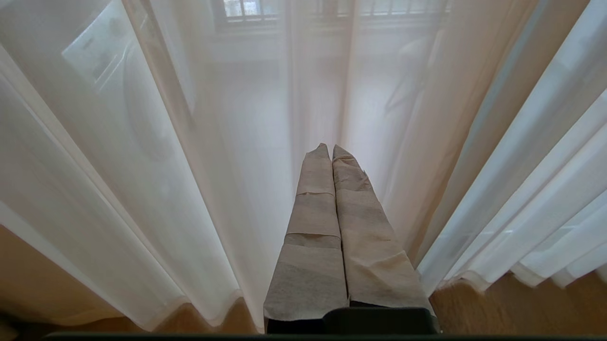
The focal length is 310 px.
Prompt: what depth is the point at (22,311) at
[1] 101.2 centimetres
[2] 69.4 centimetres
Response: 1

